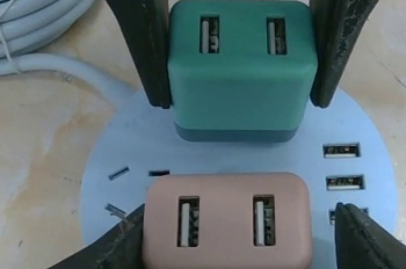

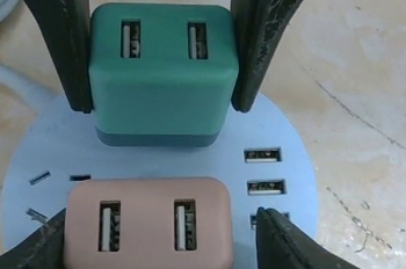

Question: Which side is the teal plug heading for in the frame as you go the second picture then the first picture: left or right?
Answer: right

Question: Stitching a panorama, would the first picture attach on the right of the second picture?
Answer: no

